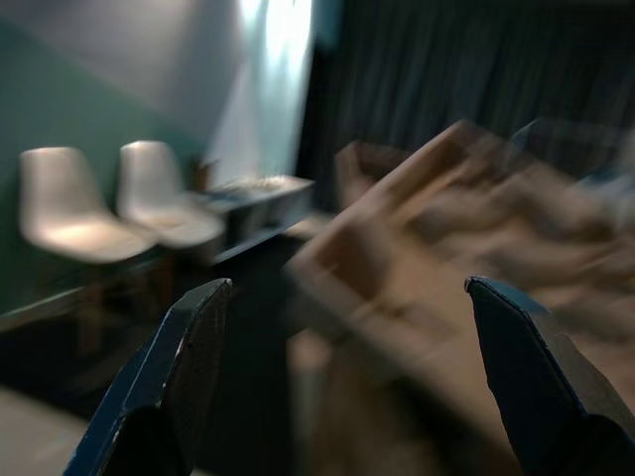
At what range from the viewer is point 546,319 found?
8.3 centimetres

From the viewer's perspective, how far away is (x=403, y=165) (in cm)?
32.1

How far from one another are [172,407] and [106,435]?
0.035 feet

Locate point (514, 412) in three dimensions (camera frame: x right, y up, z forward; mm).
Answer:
(41, -37, 83)

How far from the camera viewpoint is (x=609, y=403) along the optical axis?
0.217 feet

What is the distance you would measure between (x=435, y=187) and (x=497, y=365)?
0.25m

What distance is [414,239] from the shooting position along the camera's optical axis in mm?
285

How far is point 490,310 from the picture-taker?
98 mm

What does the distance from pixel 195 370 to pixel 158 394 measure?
15 millimetres

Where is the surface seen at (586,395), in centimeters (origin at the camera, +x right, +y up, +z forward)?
(4.5, -2.7, 6.7)

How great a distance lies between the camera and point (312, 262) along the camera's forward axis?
8.32 inches

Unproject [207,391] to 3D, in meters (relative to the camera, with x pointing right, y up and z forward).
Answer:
(-0.024, -0.035, 0.088)

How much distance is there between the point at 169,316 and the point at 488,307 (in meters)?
0.07

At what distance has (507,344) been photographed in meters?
0.09

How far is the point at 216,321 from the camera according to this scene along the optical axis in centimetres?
9.6

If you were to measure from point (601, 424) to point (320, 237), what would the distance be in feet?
0.56

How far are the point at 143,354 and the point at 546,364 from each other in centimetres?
7.5

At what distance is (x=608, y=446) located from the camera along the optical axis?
6.4 centimetres
